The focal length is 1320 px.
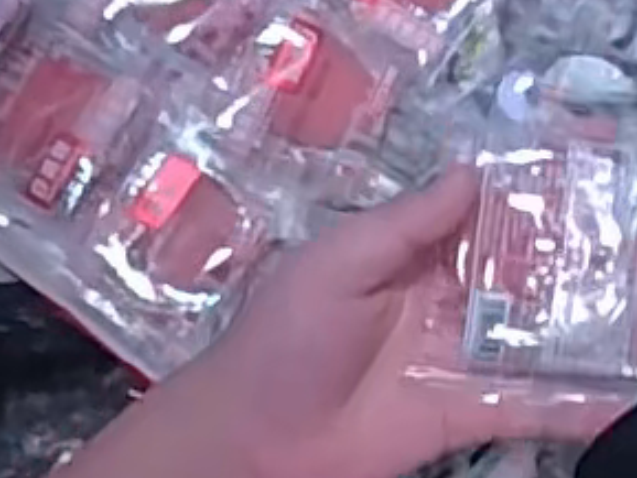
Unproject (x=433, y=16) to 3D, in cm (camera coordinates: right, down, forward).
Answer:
(5.4, -10.6, 62.5)

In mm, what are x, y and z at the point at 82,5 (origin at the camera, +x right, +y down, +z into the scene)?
(-112, -113, 649)

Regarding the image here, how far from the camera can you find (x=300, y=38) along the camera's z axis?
0.640 meters

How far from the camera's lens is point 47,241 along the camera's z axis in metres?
0.636

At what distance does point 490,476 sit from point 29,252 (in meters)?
0.238

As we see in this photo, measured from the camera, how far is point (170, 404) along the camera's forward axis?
0.435m

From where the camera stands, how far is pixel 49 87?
64.8cm

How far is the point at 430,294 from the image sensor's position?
44.7 centimetres

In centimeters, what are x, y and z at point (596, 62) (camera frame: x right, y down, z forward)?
(12.8, -8.1, 59.8)

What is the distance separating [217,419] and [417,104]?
24.6 cm

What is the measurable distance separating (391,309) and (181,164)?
21.9 centimetres

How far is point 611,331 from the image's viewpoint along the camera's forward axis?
0.439m

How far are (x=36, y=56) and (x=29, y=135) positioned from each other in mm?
38

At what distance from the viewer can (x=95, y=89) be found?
2.139 ft

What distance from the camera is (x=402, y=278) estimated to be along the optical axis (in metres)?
0.418

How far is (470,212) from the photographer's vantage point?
41.5 centimetres
